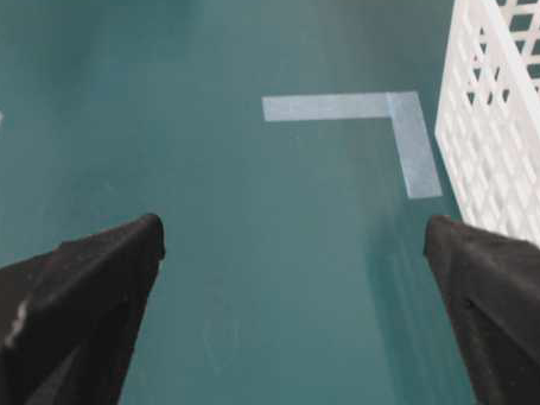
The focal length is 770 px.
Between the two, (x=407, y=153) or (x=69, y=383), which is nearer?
(x=69, y=383)

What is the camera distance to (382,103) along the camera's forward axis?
16.76 inches

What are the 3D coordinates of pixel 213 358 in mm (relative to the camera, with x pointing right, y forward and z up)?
(-25, 337, -68)

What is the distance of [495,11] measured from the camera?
0.946 feet

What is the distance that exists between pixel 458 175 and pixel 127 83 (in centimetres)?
18.8

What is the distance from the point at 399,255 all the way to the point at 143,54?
0.626ft

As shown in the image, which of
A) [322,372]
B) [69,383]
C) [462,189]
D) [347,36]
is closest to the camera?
[69,383]

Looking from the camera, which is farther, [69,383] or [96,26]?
[96,26]

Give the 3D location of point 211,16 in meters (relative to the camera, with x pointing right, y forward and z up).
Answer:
(-0.035, 0.465, 0.112)

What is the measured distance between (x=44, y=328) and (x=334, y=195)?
0.30 metres

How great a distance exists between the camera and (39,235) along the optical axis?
372mm

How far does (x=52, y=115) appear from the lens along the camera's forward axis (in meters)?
0.42

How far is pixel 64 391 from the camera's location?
0.12 m

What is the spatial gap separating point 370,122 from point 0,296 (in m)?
0.33

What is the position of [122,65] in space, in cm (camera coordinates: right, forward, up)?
(-8.3, 43.9, 7.7)

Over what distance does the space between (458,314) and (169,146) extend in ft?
0.94

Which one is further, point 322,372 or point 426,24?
point 426,24

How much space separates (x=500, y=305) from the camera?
11.6 cm

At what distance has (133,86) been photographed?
43.0 centimetres

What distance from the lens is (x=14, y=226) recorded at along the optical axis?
375mm

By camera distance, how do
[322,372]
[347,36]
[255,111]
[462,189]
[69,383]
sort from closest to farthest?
[69,383], [322,372], [462,189], [255,111], [347,36]

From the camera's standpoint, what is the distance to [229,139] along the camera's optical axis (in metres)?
0.41

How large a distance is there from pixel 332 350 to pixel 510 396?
0.728ft
